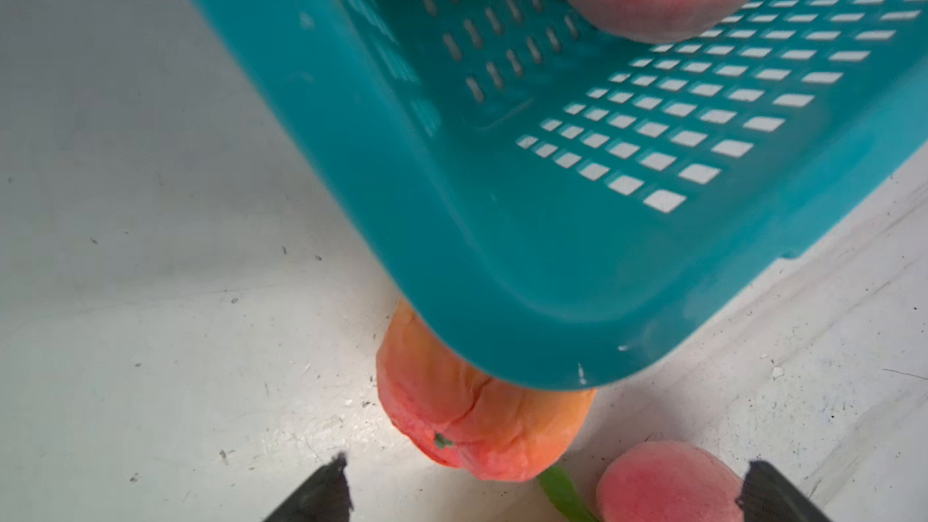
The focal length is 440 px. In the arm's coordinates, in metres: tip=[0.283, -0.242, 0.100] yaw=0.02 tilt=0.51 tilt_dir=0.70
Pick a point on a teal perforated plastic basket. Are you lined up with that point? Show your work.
Teal perforated plastic basket: at (574, 181)
Where the gripper would land: (505, 437)
Gap right in the image ~ 0.020 m
Gap up in the image ~ 0.059 m
Image right, in the arm's axes = (cos(yaw), sin(yaw)) = (cos(0.02), sin(0.02)) = (1.000, 0.020)
Image up, in the arm's axes = (-sin(yaw), cos(yaw)) = (-0.020, 1.000)
Move = gap right * image right + gap up * image up = 0.020 * (1.000, 0.020) + 0.059 * (-0.020, 1.000) = (0.019, 0.059) m
New position = tip + move = (0.283, -0.242) + (0.019, 0.059) = (0.302, -0.183) m
Distance to move = sqrt(0.019**2 + 0.059**2) = 0.062 m
Lined up (within 0.02 m)? 0.062 >= 0.02, so no
